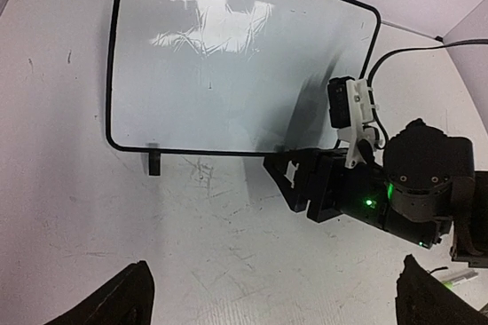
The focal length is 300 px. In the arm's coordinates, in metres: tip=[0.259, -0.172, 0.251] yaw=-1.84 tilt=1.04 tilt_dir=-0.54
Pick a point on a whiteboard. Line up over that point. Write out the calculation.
Whiteboard: at (225, 53)
Going straight down, the gripper lands at: (182, 283)
Offset right in the image ~ -0.002 m
Offset up in the image ~ 0.219 m
Image right, in the arm's axes = (cos(yaw), sin(yaw)) = (cos(-1.84), sin(-1.84)) = (-0.266, -0.964)
Image up, in the arm's axes = (-sin(yaw), cos(yaw)) = (0.964, -0.266)
Move = offset right * image right + offset up * image up = -0.002 * (-0.266, -0.964) + 0.219 * (0.964, -0.266) = (0.212, -0.056) m
Goal = tip + move = (0.259, -0.172) + (0.212, -0.056) = (0.471, -0.228) m
Length of the move = sqrt(0.212**2 + (-0.056)**2) = 0.219 m
Lined up before the move (within 0.02 m)? 0.219 >= 0.02, so no
